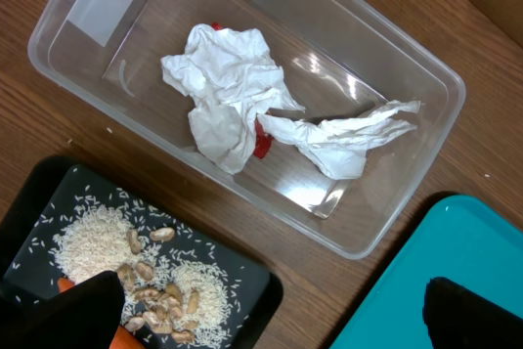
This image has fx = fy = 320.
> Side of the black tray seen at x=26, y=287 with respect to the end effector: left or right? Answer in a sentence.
The lateral correction needed for the black tray seen at x=26, y=287 is to the left.
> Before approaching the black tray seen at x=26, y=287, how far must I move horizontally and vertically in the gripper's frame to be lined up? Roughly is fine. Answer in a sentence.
The alignment correction needed for the black tray seen at x=26, y=287 in the gripper frame is 10 inches left and 7 inches down.
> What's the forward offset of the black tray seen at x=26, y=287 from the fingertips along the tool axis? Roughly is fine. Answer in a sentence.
Counting only the direction the gripper points, the black tray seen at x=26, y=287 is ahead of the jaw tips by 7 inches.
